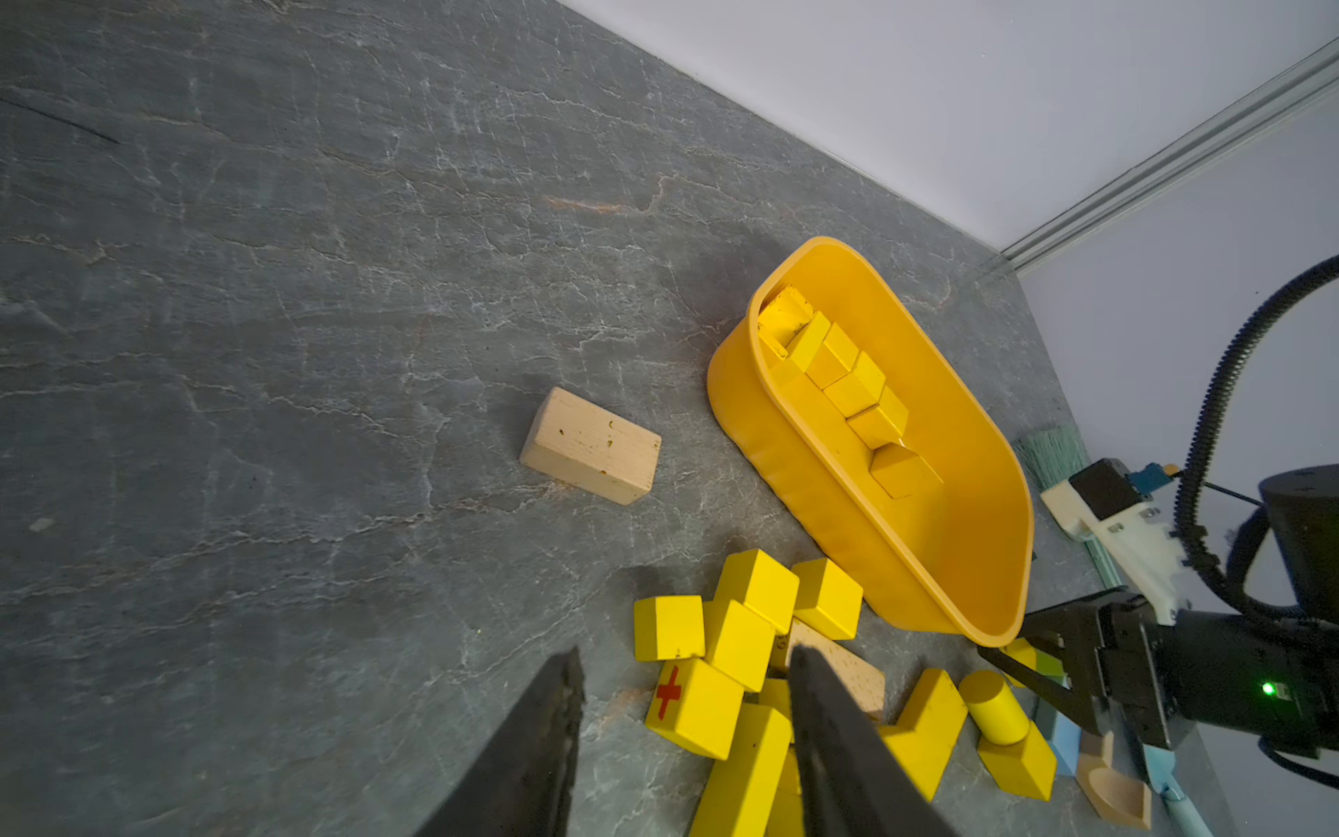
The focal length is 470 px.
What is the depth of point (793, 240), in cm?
42.1
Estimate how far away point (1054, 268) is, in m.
0.688
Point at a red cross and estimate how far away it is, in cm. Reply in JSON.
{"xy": [667, 692], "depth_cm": 21.3}
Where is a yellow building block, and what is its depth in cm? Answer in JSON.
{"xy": [732, 809], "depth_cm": 19.9}
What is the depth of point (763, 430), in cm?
26.9
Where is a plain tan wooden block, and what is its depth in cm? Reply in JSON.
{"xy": [583, 446], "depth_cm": 21.7}
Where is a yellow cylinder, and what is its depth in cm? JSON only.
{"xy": [992, 704], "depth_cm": 30.3}
